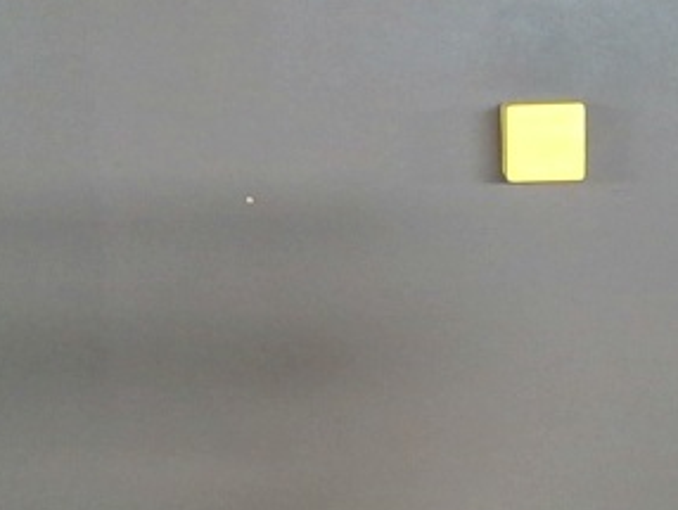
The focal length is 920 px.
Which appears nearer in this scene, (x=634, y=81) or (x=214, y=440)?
(x=634, y=81)

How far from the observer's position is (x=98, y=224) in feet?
2.192

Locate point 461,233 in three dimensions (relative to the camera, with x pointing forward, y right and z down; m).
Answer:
(0.639, 0.086, -0.015)

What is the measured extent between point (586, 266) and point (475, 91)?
145 mm

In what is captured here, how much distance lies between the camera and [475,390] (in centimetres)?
66.0

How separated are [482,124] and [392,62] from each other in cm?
7.4

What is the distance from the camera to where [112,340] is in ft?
2.244

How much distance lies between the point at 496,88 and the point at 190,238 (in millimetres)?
239

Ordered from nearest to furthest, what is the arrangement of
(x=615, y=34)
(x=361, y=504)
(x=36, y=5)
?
1. (x=615, y=34)
2. (x=36, y=5)
3. (x=361, y=504)

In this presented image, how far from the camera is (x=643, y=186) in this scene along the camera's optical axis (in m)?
0.618

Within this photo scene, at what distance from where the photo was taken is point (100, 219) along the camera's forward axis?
667mm

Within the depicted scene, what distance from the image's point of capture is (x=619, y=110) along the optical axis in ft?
2.001

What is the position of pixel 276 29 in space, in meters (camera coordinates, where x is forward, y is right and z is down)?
(0.627, -0.042, -0.153)

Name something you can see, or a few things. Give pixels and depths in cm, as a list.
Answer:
- block (546, 143): 57.5 cm

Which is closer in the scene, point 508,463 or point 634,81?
point 634,81

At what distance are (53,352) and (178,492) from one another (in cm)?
14.0

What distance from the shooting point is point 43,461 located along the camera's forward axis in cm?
70.9

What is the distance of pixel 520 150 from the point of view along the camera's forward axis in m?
0.578
